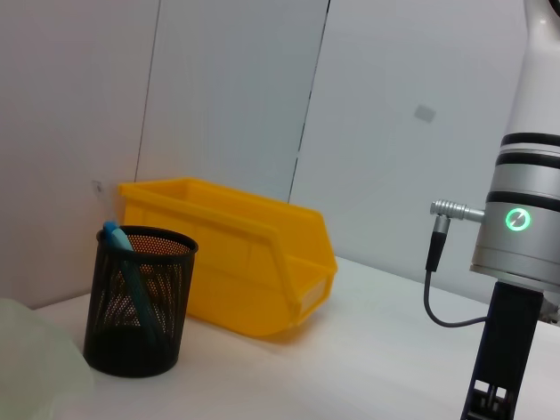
Query: Which of point column 231, row 364 or point column 494, row 376 is the shorter distance from the camera?
Result: Point column 494, row 376.
Query: Determine the additional camera distance of point column 518, row 67 over point column 257, row 230.
Result: 0.292 m.
Query: Estimate how far from the lens the yellow bin at column 242, row 264 is.
Result: 0.529 m.
Query: Based on this photo, what's the distance between point column 122, row 274 and the yellow bin at column 242, row 264?
Result: 0.141 m.
Query: How far is point column 122, row 274 from me, looking through this camera?
Result: 0.416 m.
Query: Depth of point column 173, row 394 from the viewer?
Result: 0.422 m.
Query: Any idea how far point column 518, row 67 is from point column 494, row 376?
Result: 0.643 m.
